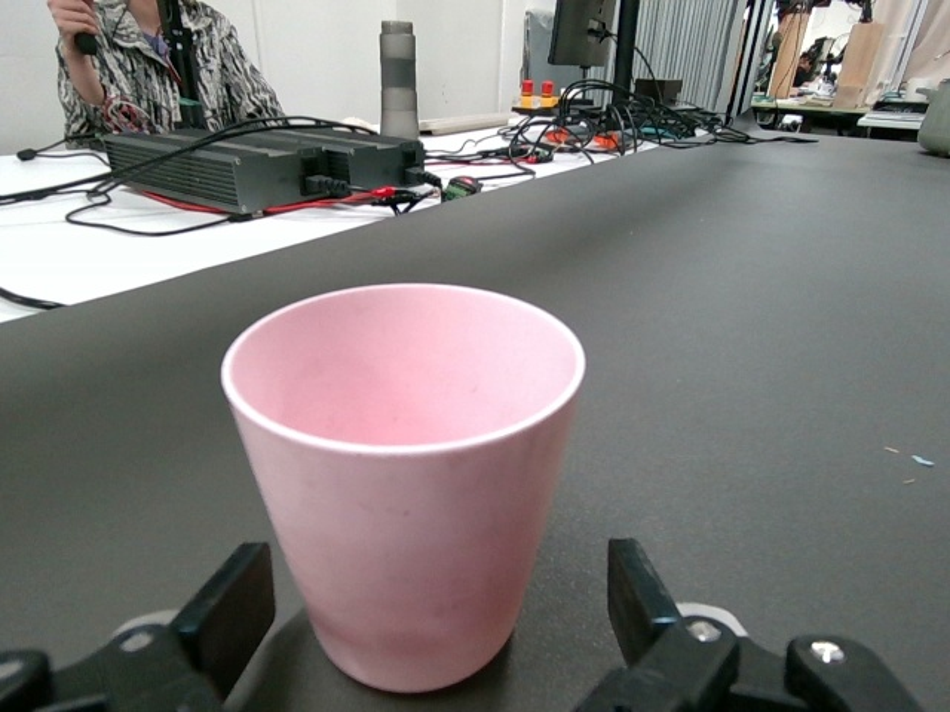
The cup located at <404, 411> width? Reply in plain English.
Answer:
roughly 6.2 cm
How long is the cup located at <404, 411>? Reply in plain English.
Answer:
9.6 cm.
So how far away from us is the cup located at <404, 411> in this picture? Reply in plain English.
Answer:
16.1 cm from the camera.
